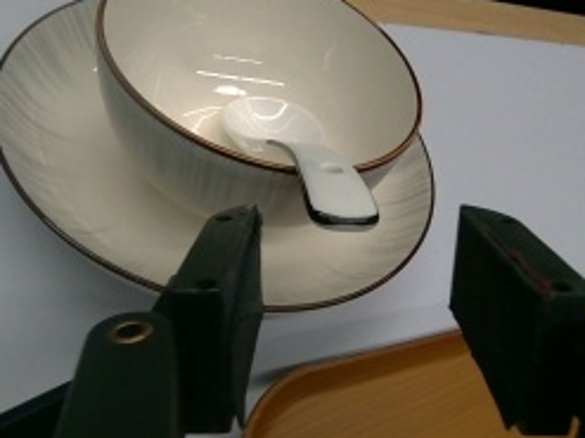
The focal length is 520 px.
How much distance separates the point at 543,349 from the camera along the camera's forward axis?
2.93 inches

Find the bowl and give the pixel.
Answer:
(259, 69)

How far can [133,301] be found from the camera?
0.196 meters

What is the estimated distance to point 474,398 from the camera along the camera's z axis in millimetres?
192

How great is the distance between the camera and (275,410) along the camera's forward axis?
176mm
